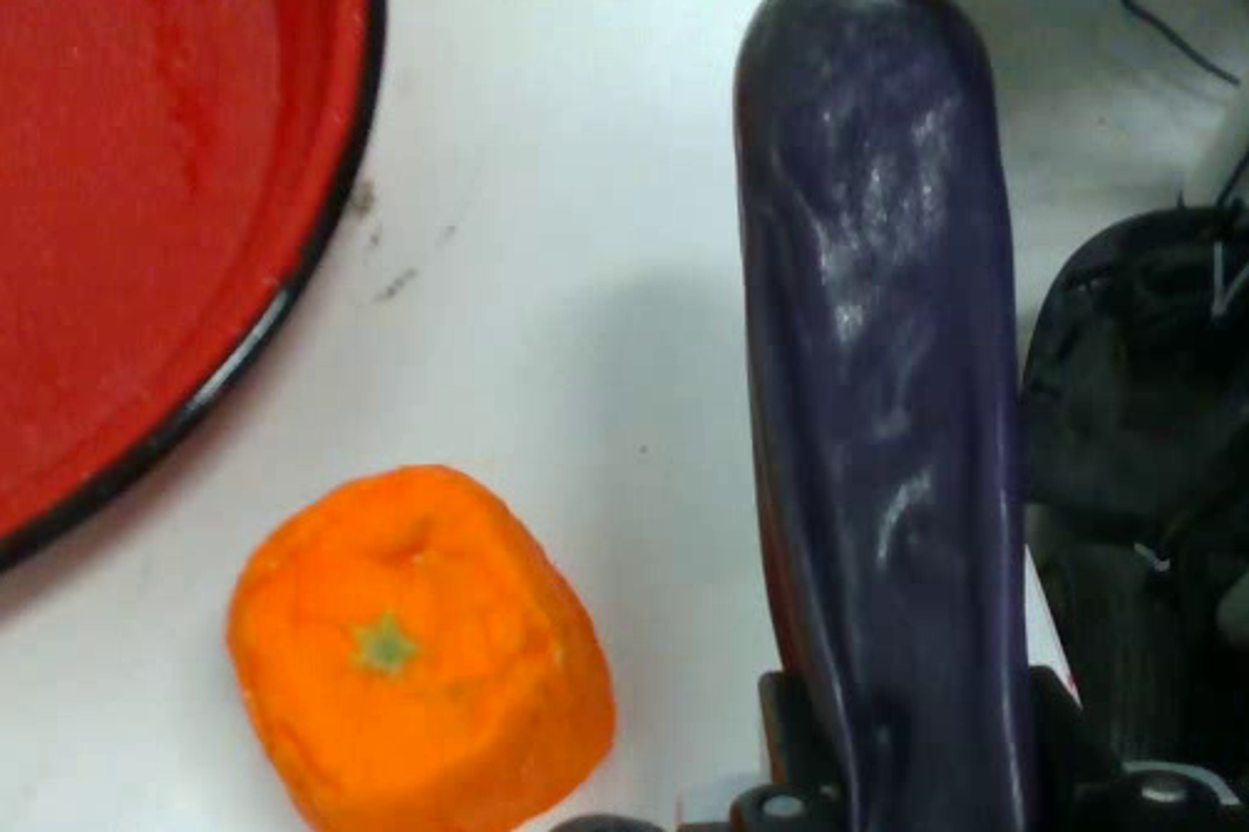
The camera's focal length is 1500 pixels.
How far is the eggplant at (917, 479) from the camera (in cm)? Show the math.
True span ≈ 3.0 cm
Endpoints: (758, 489), (1015, 474)
Apparent span = √((1015 - 758)² + (489 - 474)²) = 257 px
Distance = focal length · true span / apparent span = 1500 · 3.0 / 257 = 17.5 cm
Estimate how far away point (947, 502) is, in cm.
17.1
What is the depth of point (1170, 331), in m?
0.730
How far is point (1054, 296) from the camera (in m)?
0.758
